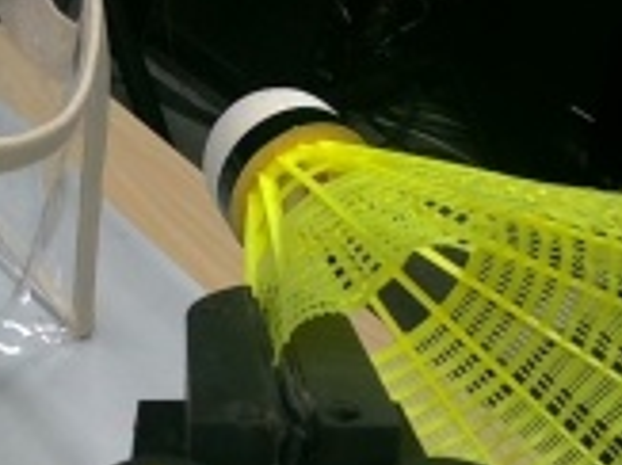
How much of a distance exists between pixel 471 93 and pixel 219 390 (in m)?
1.919

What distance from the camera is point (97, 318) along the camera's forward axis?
1.342ft

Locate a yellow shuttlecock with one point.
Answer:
(467, 310)

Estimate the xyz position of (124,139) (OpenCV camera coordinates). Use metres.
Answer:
(-0.128, -0.063, 0.560)

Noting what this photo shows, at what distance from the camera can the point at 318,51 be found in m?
1.671

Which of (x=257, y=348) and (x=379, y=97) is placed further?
(x=379, y=97)

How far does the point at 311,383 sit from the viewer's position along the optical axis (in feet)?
0.270

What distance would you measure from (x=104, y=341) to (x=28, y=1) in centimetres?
17.0

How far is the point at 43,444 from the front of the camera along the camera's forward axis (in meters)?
0.342

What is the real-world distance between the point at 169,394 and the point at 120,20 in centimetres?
113.9

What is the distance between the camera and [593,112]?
1770 mm

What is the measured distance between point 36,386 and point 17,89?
250mm

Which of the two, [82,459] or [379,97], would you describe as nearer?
[82,459]

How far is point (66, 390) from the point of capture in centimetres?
36.9

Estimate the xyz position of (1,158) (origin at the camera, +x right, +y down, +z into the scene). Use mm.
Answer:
(-70, -17, 181)

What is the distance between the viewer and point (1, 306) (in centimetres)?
39.4

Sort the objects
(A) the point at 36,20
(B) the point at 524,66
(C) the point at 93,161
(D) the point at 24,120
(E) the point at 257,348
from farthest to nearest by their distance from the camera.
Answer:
(B) the point at 524,66 > (D) the point at 24,120 > (C) the point at 93,161 > (A) the point at 36,20 > (E) the point at 257,348

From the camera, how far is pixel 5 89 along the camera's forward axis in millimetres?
535
